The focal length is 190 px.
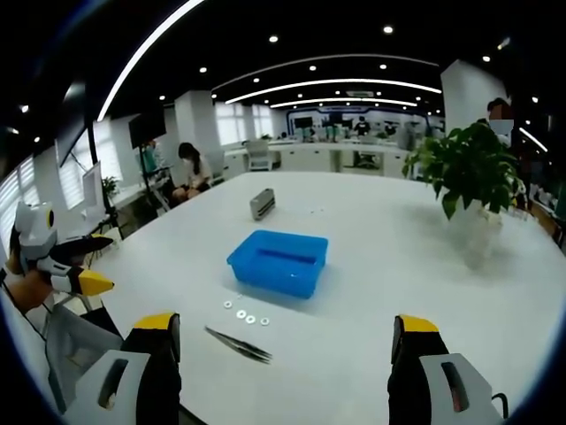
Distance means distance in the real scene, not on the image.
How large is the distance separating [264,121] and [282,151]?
361.9 centimetres

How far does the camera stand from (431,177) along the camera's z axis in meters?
0.406

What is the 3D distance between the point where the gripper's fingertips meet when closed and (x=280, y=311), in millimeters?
175

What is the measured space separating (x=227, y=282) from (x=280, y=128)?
20.467 ft

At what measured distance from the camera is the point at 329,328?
0.244 metres

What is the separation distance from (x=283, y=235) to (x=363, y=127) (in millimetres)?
5325

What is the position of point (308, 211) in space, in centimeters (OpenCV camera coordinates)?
(7.5, -5.3, 60.7)

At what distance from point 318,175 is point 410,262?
30.57 inches

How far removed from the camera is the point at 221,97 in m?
4.403

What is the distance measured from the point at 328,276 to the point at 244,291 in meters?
0.160

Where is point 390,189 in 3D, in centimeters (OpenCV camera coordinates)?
(47.7, -17.3, 74.1)

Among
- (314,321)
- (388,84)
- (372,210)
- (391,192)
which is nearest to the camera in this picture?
(314,321)

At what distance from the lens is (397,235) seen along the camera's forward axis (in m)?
0.431

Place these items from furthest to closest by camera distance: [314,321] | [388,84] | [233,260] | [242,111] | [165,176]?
[242,111], [388,84], [165,176], [233,260], [314,321]

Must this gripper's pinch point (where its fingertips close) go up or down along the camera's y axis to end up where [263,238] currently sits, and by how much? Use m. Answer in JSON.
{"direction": "up", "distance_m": 0.037}

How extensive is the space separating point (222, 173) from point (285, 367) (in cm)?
233.0

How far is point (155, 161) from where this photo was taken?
4.671ft

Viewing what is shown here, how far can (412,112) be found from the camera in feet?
12.782

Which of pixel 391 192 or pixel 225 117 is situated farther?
pixel 225 117

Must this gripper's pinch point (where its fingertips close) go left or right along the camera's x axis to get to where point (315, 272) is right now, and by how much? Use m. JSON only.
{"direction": "right", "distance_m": 0.043}

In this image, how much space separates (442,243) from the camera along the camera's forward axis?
1.209 feet

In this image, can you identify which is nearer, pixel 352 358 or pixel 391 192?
pixel 352 358

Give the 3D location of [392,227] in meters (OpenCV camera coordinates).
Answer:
(0.301, 0.002, 0.466)

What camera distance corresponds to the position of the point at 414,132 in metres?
2.296

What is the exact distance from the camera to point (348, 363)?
7.43 inches

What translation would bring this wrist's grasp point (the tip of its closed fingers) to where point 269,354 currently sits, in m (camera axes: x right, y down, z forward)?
(-0.026, 0.113, 0.090)
